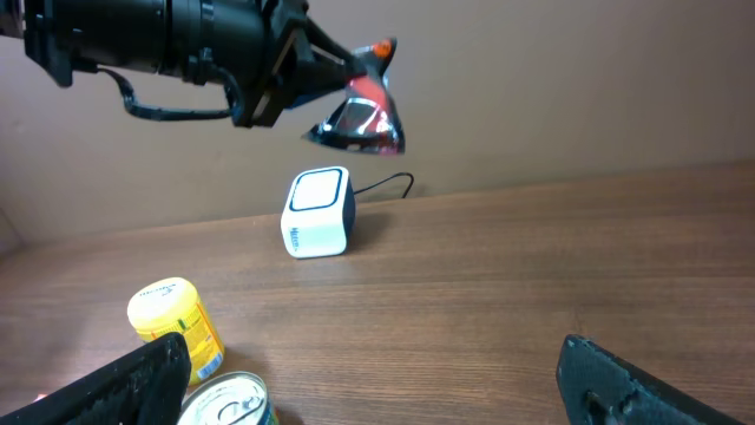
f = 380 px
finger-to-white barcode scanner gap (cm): 43.7
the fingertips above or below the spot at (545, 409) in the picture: above
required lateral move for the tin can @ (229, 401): left
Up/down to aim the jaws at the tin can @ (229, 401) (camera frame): down
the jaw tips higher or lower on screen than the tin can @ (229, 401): higher
